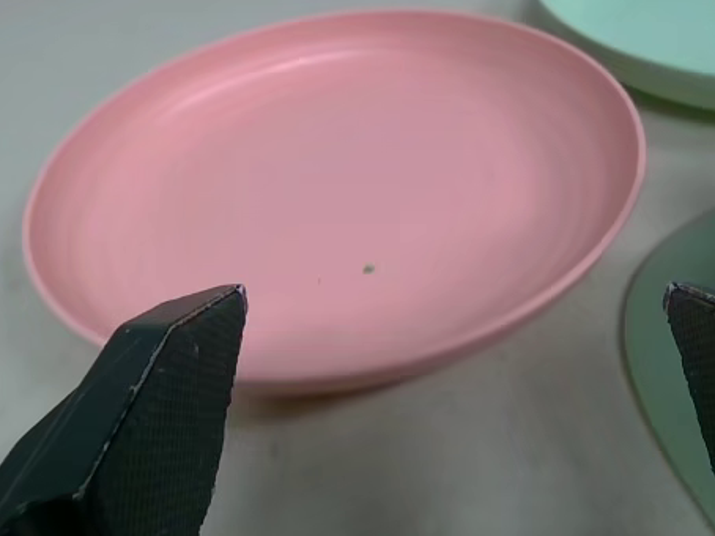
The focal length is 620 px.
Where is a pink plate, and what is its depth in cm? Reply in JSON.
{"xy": [408, 177], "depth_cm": 22.1}
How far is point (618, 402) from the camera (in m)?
0.152
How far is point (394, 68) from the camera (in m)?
0.274
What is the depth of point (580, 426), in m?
0.148
